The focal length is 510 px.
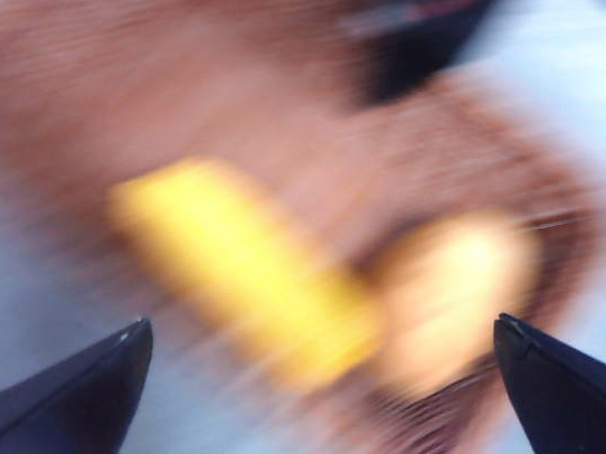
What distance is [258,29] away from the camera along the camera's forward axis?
1.137ft

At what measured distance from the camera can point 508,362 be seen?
0.103 m

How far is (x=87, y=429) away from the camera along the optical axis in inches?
3.41

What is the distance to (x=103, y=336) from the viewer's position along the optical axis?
0.325 m

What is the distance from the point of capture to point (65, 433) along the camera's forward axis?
8.1 cm

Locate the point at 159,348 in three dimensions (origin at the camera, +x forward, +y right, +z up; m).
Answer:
(0.113, -0.031, -0.027)

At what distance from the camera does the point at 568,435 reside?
0.084 metres

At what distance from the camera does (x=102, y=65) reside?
1.126 ft

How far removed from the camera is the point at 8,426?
3.22 inches

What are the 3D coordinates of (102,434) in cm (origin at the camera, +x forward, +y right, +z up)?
(9.1, -3.5, -3.6)

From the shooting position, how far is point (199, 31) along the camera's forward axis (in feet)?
1.128
